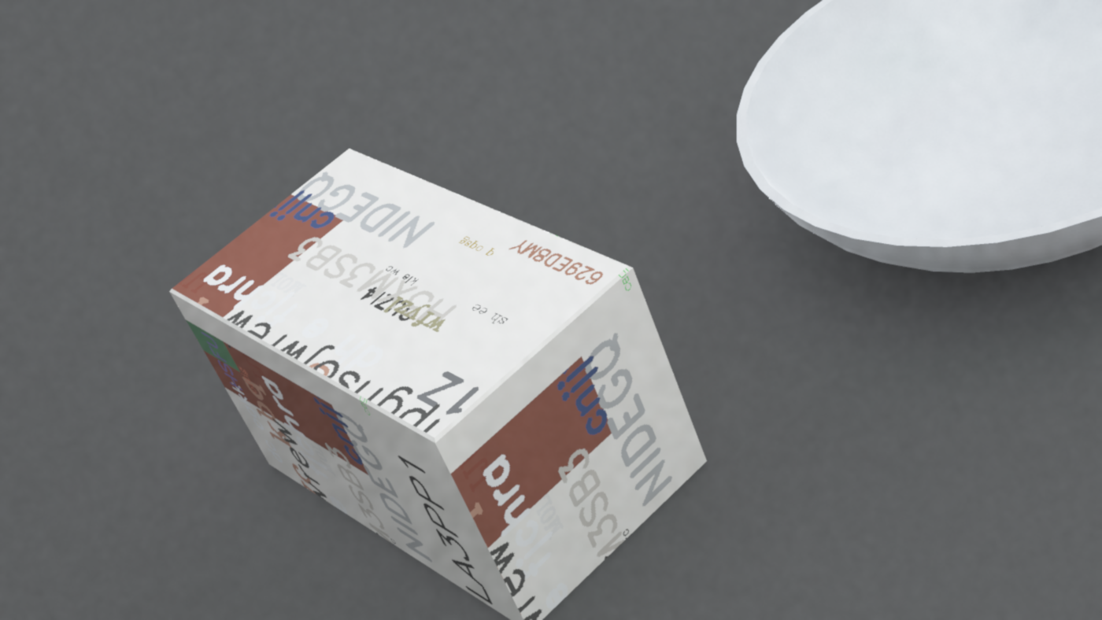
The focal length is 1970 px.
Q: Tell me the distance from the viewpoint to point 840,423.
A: Its depth is about 0.538 m.
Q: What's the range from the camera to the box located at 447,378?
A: Looks like 0.488 m.
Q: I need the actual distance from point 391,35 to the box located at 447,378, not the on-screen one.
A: They're about 0.321 m apart.
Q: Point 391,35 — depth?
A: It's 0.781 m away.
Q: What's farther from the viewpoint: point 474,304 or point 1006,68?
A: I think point 1006,68.
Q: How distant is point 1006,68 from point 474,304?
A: Around 0.215 m.
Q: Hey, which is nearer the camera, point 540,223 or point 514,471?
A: Point 514,471 is in front.
